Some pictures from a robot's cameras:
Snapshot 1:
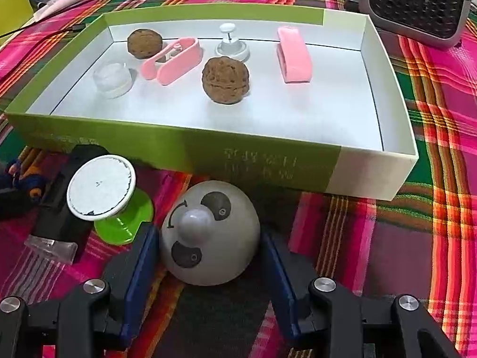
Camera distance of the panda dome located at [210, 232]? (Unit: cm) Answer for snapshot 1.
10.8cm

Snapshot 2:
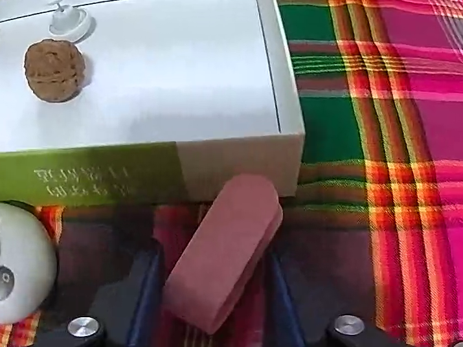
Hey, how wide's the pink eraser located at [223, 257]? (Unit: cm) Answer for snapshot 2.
2.0cm

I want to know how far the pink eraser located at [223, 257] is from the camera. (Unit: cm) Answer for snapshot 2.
10.9cm

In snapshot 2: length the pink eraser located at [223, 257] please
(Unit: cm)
5.0cm

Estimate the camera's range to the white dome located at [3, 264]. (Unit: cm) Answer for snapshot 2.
11.5cm

